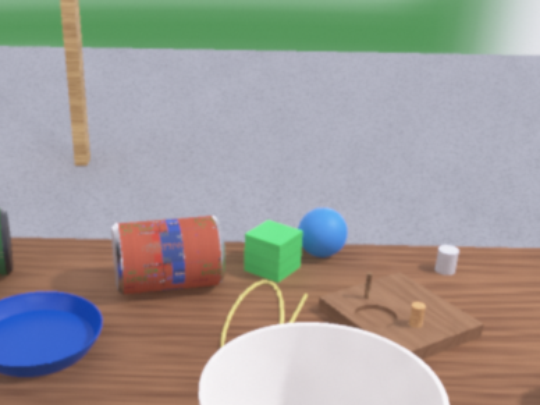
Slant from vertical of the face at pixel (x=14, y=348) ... 90 degrees
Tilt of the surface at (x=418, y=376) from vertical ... 1 degree
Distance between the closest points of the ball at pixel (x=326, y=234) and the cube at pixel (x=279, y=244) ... 1.3 centimeters
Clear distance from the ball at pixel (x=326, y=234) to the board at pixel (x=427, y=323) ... 6.9 centimeters
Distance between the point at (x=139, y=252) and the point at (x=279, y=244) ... 15.0 centimeters
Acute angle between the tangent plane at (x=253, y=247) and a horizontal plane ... 90 degrees
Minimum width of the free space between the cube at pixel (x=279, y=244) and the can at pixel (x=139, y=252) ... 3.3 centimeters
